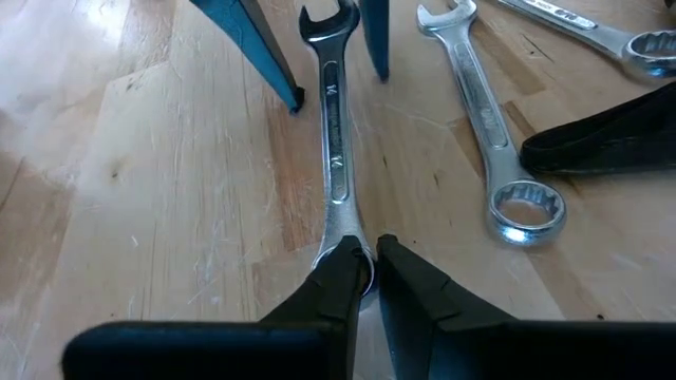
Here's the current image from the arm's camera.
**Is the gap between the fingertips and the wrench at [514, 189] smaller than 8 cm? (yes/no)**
Yes

